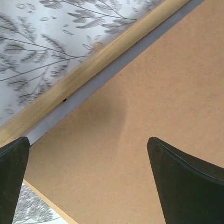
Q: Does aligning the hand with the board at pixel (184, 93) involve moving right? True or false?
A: true
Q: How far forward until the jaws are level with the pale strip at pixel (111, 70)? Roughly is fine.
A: Approximately 9 cm.
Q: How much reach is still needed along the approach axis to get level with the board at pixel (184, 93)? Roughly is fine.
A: The board at pixel (184, 93) is 8 cm ahead.
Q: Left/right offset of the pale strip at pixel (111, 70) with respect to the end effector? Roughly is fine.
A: Roughly 2 cm right for the pale strip at pixel (111, 70).
